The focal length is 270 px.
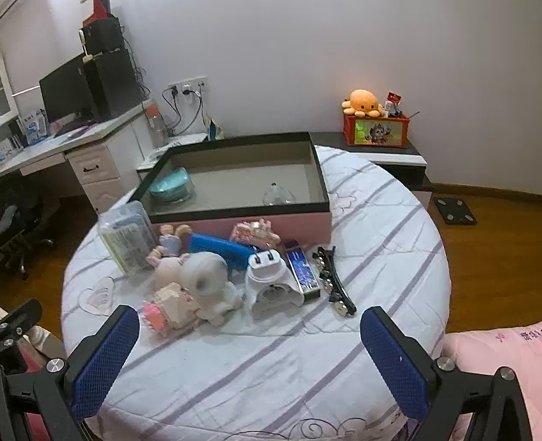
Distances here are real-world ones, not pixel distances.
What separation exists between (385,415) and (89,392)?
221 millimetres

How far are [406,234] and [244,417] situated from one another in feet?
0.930

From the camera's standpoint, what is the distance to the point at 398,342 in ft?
0.258

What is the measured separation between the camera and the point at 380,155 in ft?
3.870

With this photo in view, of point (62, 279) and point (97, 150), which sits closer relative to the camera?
point (97, 150)

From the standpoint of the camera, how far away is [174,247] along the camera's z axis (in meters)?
0.298

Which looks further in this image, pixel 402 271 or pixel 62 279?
pixel 62 279

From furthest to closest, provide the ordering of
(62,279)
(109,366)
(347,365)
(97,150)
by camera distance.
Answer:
(62,279) > (97,150) > (347,365) > (109,366)

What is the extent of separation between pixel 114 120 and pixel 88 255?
107.3cm

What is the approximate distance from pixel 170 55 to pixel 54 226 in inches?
67.65

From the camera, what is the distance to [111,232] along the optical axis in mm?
264

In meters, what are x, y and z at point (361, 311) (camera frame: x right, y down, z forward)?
(0.092, 0.089, 0.243)

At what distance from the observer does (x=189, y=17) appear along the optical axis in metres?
1.085

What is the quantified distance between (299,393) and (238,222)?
0.197 meters

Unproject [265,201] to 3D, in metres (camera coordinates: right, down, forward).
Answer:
(-0.007, -0.026, 0.367)

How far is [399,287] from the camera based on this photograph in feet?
0.847

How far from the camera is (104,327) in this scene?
0.257 feet

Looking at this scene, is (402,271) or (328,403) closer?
(328,403)

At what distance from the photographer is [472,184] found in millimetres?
1496

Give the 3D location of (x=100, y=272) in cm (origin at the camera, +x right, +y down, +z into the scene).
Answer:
(-23.9, 7.2, 31.4)

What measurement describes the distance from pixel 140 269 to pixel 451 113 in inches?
68.43

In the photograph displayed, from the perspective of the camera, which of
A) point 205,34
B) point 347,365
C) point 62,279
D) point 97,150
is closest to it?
point 347,365

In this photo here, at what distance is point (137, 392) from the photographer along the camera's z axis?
187mm
